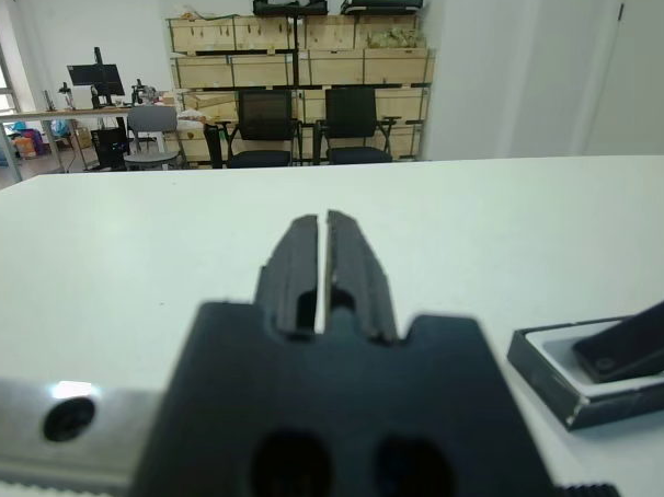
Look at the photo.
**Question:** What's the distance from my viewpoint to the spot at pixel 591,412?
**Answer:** 14.9 centimetres

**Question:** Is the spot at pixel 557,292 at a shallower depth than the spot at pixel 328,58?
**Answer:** yes

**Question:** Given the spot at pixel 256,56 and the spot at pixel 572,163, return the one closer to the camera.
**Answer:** the spot at pixel 572,163

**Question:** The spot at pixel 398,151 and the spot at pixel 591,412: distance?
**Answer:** 294.4 centimetres

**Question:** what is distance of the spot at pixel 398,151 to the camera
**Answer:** 289.9 centimetres

